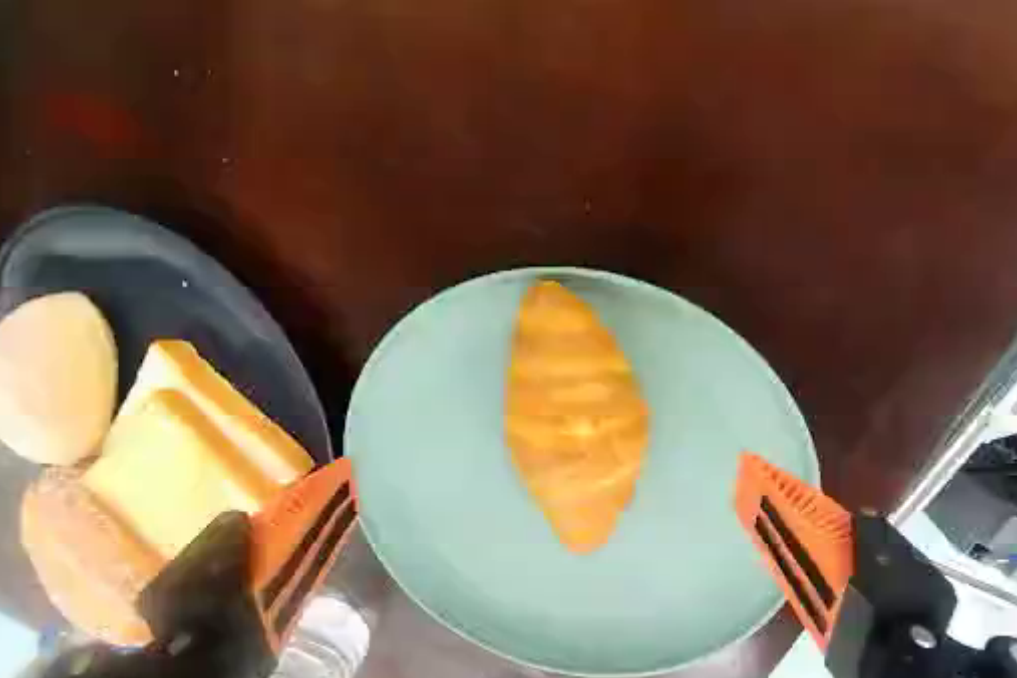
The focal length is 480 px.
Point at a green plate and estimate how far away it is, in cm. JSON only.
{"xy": [676, 586], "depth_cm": 27.0}
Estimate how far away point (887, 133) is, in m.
0.184
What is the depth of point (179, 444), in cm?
26.5
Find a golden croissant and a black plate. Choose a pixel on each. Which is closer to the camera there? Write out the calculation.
Golden croissant: pixel (574, 402), depth ≈ 20.1 cm
Black plate: pixel (155, 285), depth ≈ 27.5 cm
Comparison: 20.1 < 27.5
Closer: golden croissant
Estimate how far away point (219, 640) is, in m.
0.107
